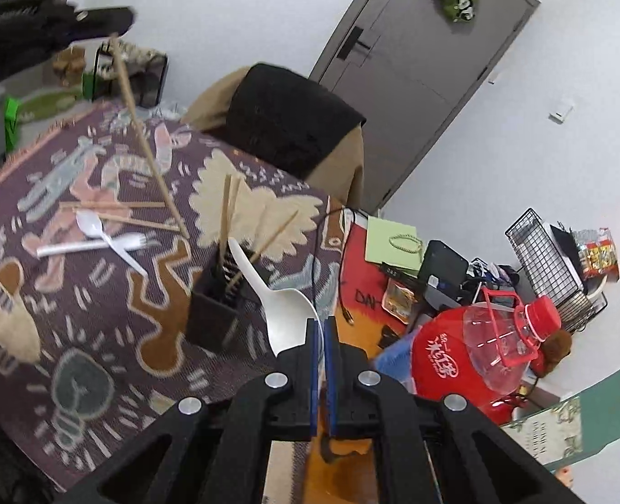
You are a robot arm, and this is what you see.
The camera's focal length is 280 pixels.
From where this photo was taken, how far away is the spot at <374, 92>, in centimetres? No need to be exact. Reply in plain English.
The z-distance from the camera to the spot at <374, 92> is 146 cm.

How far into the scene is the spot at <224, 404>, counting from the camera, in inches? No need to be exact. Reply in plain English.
The estimated depth of the spot at <224, 404> from the camera is 3 in.

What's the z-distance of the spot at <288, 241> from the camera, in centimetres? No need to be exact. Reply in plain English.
Relative to the camera, the spot at <288, 241> sits at a depth of 49 cm.

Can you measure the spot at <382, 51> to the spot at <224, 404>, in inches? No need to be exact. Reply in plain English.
The real-world distance between the spot at <382, 51> and the spot at <224, 404> is approximately 69 in.

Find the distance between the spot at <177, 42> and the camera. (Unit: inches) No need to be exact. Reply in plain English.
From where the picture was taken, the spot at <177, 42> is about 53 in away.

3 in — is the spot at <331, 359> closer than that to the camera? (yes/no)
No.

